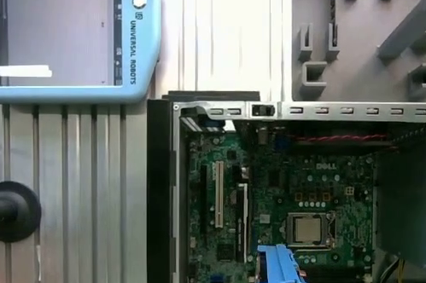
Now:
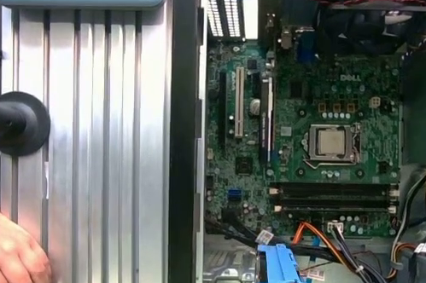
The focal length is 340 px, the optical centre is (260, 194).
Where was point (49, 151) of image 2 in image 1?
[40, 235]
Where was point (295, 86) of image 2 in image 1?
[273, 175]
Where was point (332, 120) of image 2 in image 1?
[308, 209]
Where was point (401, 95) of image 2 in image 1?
[376, 181]
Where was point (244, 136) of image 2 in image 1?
[225, 225]
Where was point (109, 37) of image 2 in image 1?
[96, 128]
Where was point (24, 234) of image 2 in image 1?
out of view
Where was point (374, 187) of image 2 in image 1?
[349, 270]
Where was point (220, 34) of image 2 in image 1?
[200, 130]
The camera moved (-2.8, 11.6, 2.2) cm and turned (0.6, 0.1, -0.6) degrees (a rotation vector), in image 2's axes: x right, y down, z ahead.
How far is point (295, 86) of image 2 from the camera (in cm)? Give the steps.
Match in image 1: (273, 175)
Lens distortion: small
With the camera's turn undone = (273, 175) rotated by (-0.6, -0.1, 0.6) degrees = (273, 179)
Disparity in y = 179 − 86 = 93 px
Pixels from centre = 179 − 194 = -15 px
Depth = (focal length × move down − pixels from centre × move ahead) / disparity = (340 × 11.6 − (-15) × 2.2) / 93 = (3944 − (-33)) / 93 = 3977 / 93 = 42.8 cm
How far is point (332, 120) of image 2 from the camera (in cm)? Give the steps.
Match in image 1: (308, 209)
Lens distortion: small
With the camera's turn undone = (308, 209) rotated by (-0.6, -0.1, 0.6) degrees = (307, 213)
Disparity in y = 213 − 120 = 93 px
Pixels from centre = 213 − 194 = 19 px
Depth = (focal length × move down − pixels from centre × move ahead) / disparity = (340 × 11.6 − 19 × 2.2) / 93 = (3944 − 41.8) / 93 = 3902.2 / 93 = 42.0 cm
